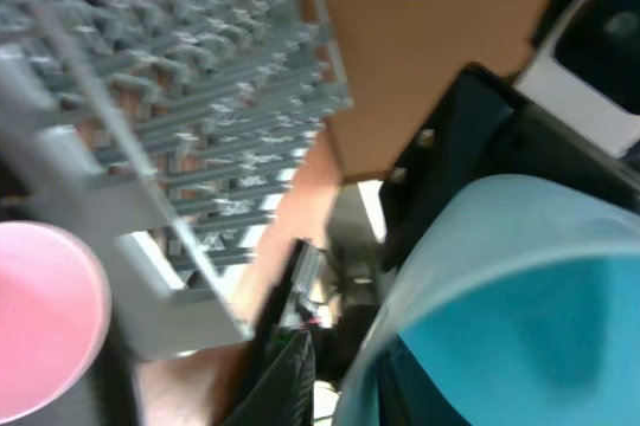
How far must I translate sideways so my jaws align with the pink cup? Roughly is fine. left 146 mm
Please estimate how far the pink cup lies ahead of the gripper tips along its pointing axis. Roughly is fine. approx. 76 mm
